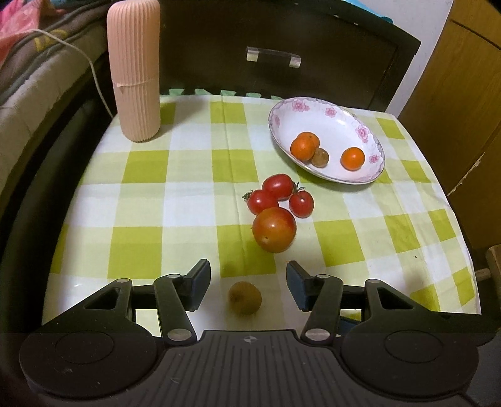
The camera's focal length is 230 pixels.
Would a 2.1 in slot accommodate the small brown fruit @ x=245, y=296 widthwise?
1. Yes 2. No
1
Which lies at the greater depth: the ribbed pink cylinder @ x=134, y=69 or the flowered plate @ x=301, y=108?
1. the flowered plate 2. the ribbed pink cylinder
1
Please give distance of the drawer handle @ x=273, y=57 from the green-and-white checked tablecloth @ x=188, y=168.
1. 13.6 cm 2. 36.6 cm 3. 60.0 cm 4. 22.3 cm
4
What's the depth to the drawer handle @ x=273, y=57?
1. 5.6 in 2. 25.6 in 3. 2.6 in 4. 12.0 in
4
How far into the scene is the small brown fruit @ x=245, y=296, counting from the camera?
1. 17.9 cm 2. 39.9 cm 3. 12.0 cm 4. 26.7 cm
1
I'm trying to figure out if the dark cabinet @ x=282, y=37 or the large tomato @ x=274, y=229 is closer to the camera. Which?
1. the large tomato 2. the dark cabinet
1
